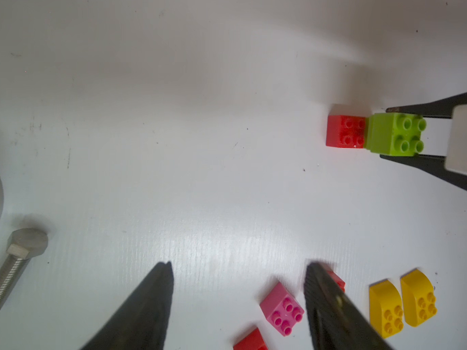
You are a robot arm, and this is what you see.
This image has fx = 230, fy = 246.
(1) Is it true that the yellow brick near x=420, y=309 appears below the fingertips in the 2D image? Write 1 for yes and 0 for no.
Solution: 1
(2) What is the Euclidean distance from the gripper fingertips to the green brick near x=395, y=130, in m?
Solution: 0.192 m
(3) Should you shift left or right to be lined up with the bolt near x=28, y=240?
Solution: left
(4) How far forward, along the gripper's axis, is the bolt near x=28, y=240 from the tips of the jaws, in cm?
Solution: 5.8 cm
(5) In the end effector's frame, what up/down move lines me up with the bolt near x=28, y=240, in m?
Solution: 0.046 m down
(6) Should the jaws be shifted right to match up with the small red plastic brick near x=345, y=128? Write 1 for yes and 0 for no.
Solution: 1
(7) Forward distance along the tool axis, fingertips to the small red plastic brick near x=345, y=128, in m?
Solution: 0.157 m
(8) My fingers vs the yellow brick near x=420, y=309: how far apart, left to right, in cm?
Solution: 23.0 cm right
